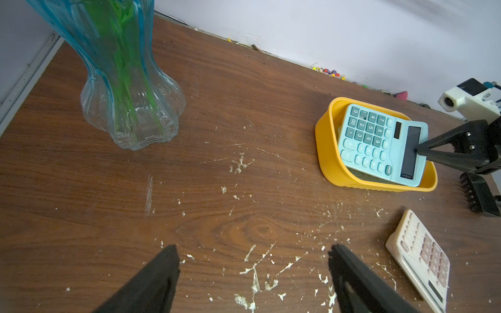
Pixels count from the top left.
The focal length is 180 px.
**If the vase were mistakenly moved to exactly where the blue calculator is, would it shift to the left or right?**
right

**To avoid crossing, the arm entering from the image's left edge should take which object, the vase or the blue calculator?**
the vase

